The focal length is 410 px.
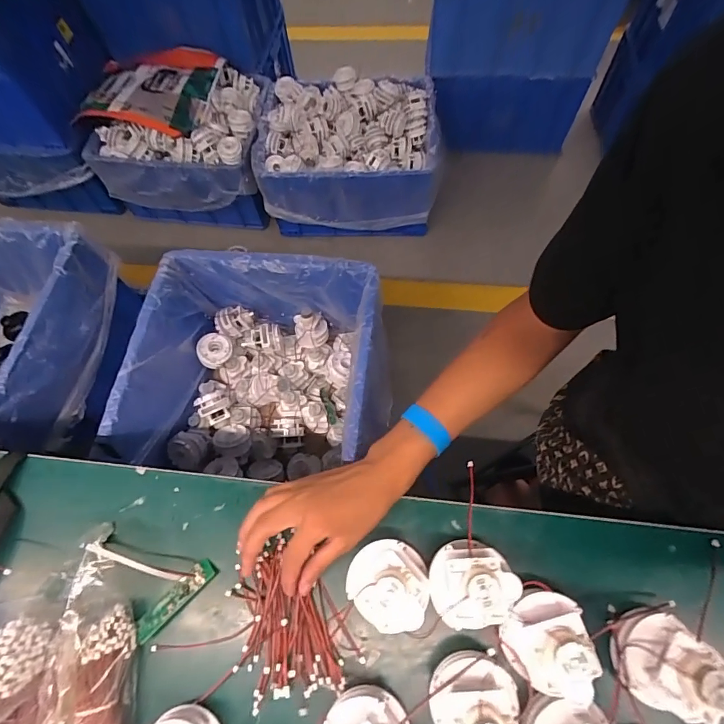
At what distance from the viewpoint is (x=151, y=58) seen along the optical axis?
1.489 m

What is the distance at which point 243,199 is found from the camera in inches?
56.48

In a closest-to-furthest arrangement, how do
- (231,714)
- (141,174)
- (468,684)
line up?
(468,684) → (231,714) → (141,174)

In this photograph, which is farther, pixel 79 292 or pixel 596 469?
pixel 79 292

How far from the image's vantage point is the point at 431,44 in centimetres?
118.0

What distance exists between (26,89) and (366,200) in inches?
41.00

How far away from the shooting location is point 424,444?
409mm

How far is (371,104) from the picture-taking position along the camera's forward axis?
4.277 feet

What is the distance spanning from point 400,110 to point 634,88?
660 mm

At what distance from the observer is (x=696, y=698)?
0.948 feet

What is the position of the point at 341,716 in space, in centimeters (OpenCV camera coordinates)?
(-1.6, 27.5, 32.0)

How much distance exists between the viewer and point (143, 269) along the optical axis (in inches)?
58.02

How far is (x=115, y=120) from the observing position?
1.345 metres

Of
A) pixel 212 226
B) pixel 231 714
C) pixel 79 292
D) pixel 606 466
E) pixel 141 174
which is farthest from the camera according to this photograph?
pixel 212 226

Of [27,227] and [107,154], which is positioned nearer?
[27,227]

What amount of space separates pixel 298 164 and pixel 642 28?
41.87 inches

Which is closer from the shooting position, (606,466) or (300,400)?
(606,466)

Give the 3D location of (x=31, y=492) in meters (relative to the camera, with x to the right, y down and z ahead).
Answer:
(-0.361, 0.143, 0.451)

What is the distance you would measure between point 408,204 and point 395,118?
0.854ft

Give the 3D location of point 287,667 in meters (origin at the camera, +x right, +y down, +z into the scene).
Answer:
(-0.066, 0.271, 0.367)

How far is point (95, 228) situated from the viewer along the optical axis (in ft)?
5.438

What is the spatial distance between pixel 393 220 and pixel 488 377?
1.069m

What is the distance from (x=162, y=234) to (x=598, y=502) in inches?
67.96
